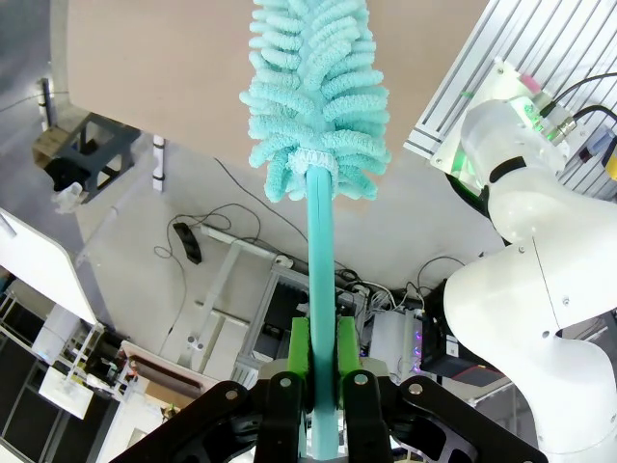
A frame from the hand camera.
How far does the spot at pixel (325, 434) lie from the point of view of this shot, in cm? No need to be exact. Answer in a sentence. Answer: The spot at pixel (325, 434) is at a depth of 12 centimeters.
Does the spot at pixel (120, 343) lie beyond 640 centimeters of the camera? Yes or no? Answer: no
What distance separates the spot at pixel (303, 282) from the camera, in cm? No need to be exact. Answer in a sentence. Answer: From the lens, the spot at pixel (303, 282) is about 196 centimeters away.
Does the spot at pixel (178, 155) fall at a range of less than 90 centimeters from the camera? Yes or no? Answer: no
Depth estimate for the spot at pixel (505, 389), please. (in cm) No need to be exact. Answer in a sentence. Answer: The camera is separated from the spot at pixel (505, 389) by 276 centimeters.
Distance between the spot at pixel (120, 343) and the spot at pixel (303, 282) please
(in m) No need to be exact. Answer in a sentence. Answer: distance from the spot at pixel (120, 343) to the spot at pixel (303, 282) is roughly 3.80 meters
